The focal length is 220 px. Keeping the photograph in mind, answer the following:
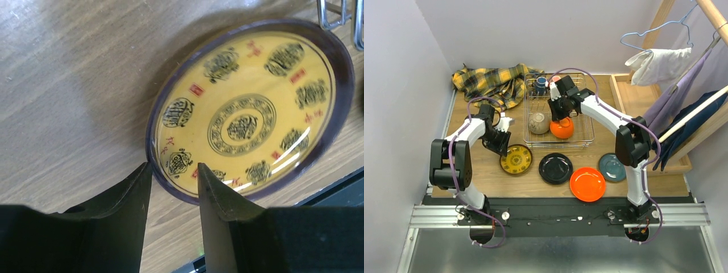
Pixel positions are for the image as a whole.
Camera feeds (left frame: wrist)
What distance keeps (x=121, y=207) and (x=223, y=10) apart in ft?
0.38

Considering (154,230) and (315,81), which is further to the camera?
(154,230)

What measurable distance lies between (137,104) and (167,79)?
0.03m

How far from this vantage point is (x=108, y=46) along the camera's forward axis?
120 millimetres

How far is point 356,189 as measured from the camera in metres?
0.30

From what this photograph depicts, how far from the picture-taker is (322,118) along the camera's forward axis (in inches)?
7.08

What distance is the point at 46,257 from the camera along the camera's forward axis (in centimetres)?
4.3

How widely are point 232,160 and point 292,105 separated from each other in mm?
63

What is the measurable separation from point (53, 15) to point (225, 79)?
0.321 feet

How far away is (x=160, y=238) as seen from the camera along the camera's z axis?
9.24 inches

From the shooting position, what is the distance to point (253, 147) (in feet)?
0.60

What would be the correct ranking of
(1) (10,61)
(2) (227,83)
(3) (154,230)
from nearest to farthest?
1. (1) (10,61)
2. (2) (227,83)
3. (3) (154,230)

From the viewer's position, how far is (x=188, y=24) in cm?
12.5

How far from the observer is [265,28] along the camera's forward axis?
0.422 ft

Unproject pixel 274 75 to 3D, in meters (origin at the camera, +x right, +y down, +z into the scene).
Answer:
(0.062, -0.041, 0.150)

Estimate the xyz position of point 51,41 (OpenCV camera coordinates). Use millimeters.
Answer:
(-65, -48, 112)

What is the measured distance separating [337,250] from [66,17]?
0.13m

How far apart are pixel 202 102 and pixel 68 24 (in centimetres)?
8.5

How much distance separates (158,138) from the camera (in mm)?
150

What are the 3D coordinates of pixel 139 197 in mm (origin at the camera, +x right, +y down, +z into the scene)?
(-21, 30, 109)

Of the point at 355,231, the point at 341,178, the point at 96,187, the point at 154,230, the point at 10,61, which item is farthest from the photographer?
the point at 341,178

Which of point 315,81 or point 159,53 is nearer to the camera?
point 159,53

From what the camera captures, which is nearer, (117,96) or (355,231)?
(355,231)
